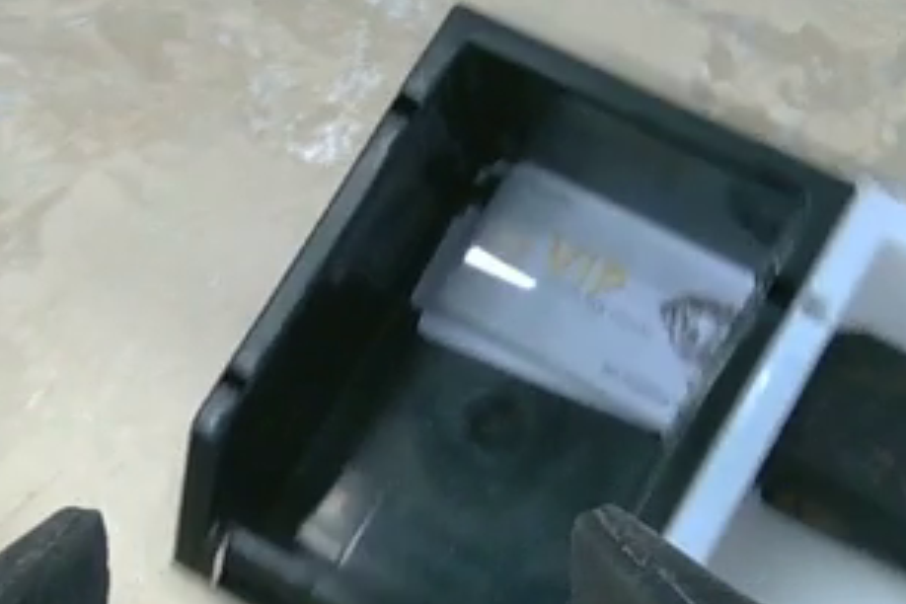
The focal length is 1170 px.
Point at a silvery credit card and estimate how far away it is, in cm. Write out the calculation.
Position in the image: (555, 288)
Endpoints: (538, 384), (625, 209)
Apparent size = sqrt((625 - 538)^2 + (384 - 209)^2) = 195 px
Real size: about 6.2 cm
Depth = focal length * real size / apparent size = 1170 * 6.2 / 195 = 37.2 cm
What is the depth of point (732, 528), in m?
0.35
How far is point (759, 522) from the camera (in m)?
0.35
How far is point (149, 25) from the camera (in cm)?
42.8
